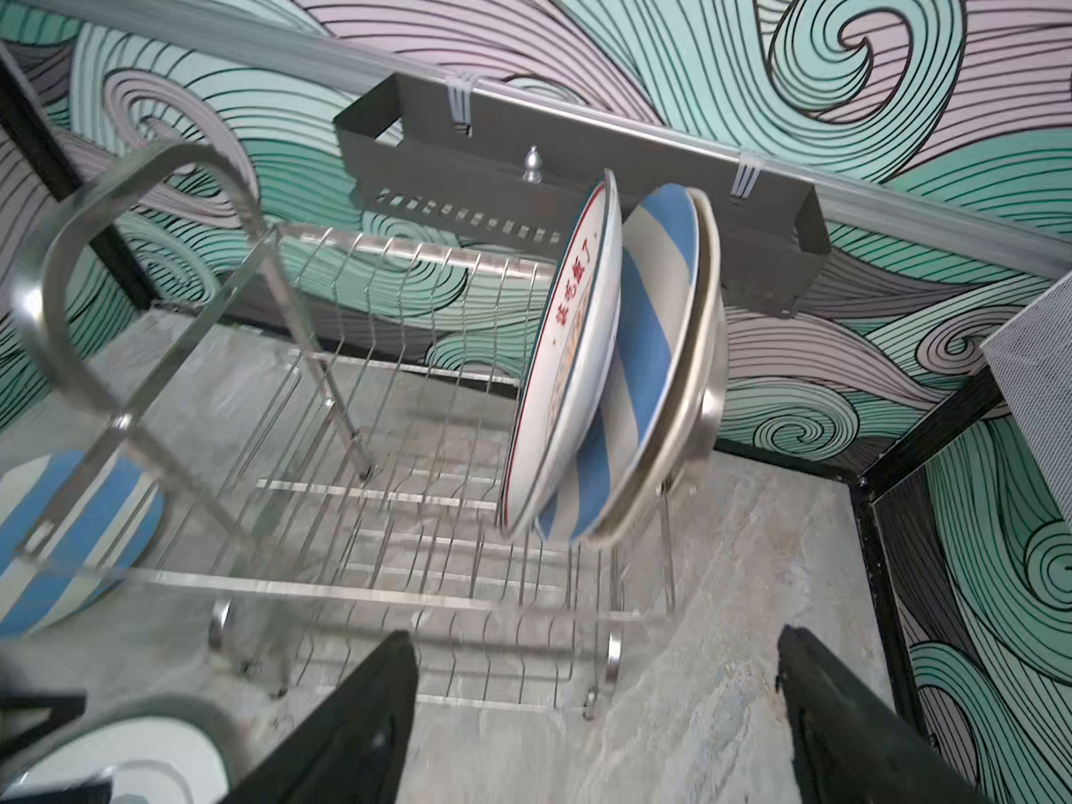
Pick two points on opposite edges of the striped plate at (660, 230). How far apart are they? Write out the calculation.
Physical size ≈ 16.7 cm
Edges: (579, 537), (681, 187)
Apparent size = √((681 − 579)² + (537 − 187)²) = 365 px
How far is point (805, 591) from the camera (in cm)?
59.1
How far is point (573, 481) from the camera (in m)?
0.22
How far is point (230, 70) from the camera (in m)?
0.47
